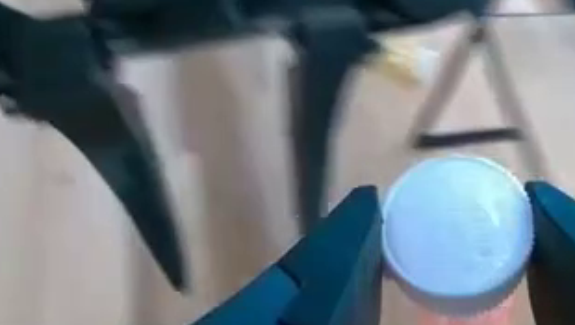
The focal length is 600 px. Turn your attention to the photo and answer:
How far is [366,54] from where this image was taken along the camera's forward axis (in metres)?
0.216

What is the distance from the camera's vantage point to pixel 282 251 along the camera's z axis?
0.408m

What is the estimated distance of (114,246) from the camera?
40.0cm

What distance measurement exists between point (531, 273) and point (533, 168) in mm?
218

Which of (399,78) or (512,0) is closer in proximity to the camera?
(399,78)

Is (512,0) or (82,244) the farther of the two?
(512,0)

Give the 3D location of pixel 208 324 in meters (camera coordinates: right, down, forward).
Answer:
(-0.007, 0.016, 0.064)

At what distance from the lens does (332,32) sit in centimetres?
20.9

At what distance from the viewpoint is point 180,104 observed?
45.0 centimetres

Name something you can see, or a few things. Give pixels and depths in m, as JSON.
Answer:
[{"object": "small pink cylinder bottle", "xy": [455, 259], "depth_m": 0.089}]

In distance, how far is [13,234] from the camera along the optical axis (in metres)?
0.397

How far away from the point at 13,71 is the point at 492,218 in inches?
5.58

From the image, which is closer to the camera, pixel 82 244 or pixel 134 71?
pixel 82 244

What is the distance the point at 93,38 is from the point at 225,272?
0.786 feet

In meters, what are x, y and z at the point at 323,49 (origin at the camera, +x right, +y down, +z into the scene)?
(0.013, -0.040, 0.212)

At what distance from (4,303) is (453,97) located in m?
0.336

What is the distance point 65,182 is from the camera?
16.35 inches

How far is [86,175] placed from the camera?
1.376 feet
